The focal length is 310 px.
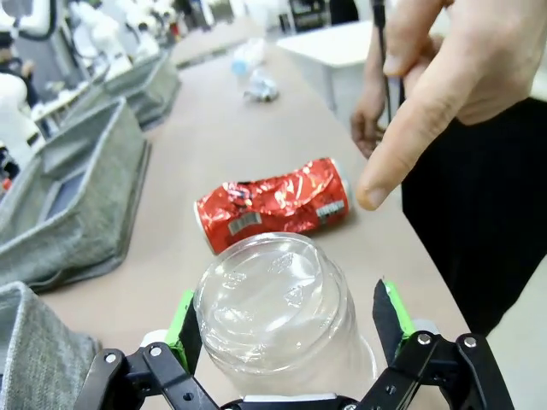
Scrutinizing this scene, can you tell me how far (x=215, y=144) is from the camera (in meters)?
0.433

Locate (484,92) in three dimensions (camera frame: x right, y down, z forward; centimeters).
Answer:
(10.0, -5.6, 11.7)

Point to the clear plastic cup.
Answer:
[272, 300]

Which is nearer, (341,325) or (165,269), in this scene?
(341,325)

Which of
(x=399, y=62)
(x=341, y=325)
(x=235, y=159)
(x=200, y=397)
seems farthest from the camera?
(x=235, y=159)

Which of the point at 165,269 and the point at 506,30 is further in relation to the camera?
the point at 165,269

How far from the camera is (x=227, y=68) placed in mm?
729

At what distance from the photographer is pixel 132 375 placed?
0.286ft

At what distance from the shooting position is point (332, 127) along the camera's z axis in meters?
0.392

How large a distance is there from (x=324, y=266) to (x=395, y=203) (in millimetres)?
171

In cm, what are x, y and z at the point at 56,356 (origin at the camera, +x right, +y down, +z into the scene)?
(-15.4, 10.4, 16.8)

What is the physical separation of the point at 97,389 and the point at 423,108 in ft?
0.504

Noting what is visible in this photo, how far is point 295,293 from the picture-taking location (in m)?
0.121

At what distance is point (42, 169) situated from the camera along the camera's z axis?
454mm

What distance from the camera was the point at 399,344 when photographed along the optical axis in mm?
99

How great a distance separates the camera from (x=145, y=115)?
0.539 m

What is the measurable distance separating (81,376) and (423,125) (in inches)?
10.49

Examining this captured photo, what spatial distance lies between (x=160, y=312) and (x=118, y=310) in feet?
0.157
